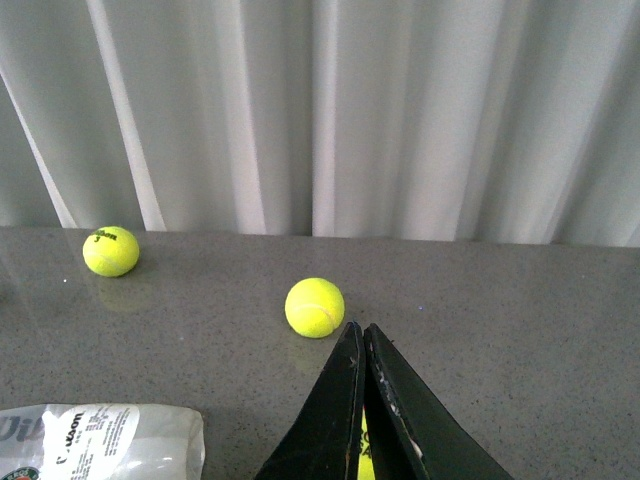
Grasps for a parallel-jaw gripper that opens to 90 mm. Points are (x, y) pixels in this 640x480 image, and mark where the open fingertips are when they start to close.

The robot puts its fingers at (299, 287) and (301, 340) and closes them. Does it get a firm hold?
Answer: Yes

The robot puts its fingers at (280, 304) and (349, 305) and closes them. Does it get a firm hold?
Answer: Yes

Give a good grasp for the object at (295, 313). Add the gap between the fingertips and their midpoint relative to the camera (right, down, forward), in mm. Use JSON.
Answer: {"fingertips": [[283, 297], [348, 326]], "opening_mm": 89, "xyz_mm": [-7, 76, 453]}

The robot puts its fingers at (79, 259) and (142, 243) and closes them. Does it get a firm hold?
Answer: Yes

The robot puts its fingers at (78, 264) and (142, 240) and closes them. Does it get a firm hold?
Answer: Yes

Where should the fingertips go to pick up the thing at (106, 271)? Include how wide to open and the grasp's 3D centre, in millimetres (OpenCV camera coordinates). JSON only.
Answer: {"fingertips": [[80, 267], [143, 239]], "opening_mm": 90, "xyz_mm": [-283, 11, 541]}

